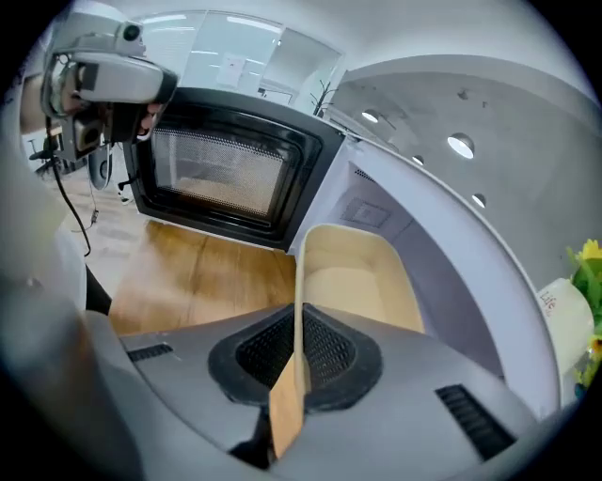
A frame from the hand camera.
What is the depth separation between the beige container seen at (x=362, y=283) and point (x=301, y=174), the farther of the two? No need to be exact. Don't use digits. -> Thirty-three millimetres
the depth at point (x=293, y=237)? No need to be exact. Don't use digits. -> Two hundred sixty-seven millimetres
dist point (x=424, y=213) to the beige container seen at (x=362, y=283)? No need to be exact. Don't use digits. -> One hundred millimetres
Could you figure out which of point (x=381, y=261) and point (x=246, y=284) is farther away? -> Point (x=246, y=284)
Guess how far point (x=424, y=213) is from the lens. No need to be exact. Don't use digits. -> Eighty-one millimetres
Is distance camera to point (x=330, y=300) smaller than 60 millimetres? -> No
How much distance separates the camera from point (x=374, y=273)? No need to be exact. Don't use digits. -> One hundred fifty-five millimetres
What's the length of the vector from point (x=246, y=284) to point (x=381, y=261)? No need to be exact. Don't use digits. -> Two hundred eight millimetres
